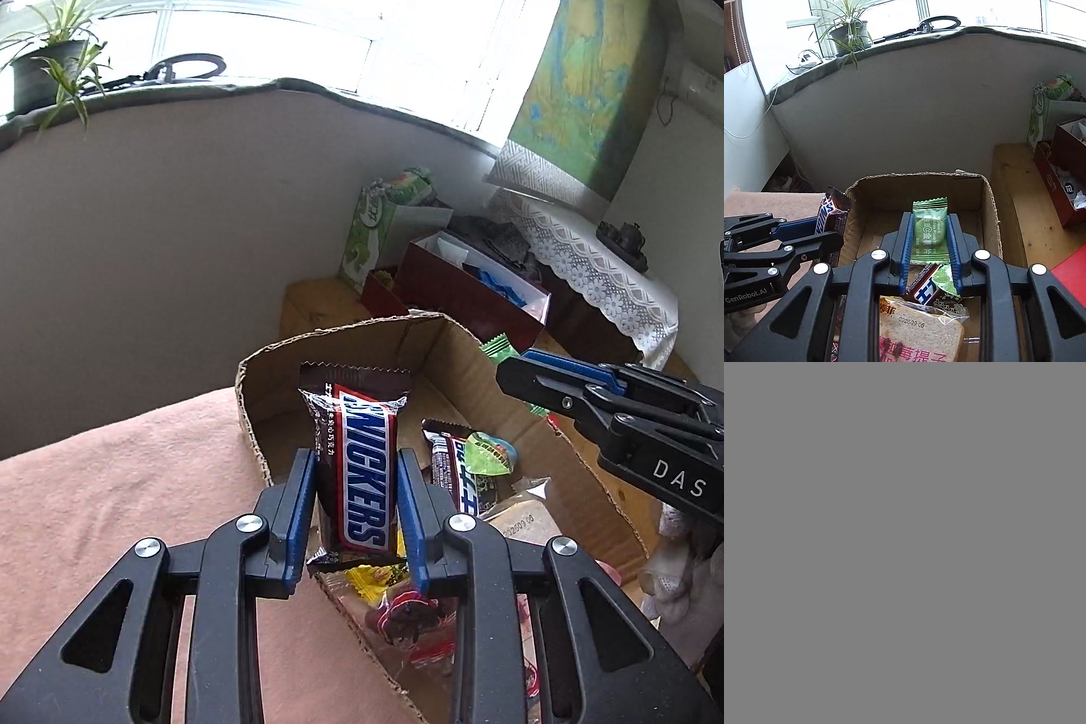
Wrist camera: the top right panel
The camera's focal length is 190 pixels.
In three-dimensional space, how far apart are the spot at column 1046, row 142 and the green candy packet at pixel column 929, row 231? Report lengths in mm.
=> About 617 mm.
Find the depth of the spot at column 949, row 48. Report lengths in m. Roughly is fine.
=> About 0.46 m.
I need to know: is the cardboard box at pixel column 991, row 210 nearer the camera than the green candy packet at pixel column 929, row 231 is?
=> No.
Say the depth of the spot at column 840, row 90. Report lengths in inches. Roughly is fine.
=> About 24 in.
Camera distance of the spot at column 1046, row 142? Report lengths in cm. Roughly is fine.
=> About 50 cm.
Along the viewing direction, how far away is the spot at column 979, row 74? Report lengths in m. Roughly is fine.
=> About 0.50 m.
